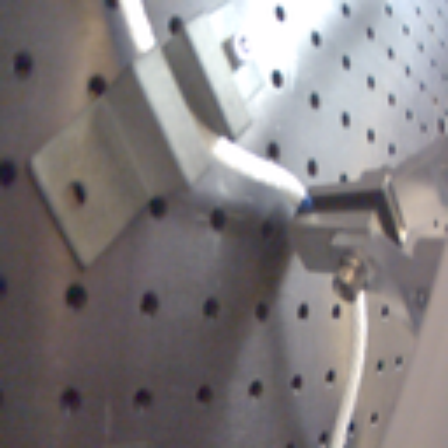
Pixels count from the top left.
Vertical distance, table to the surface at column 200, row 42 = 1.1 in
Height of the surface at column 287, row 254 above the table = 0.0 in
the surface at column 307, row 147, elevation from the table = 0.0 in
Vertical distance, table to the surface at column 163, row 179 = 0.7 in
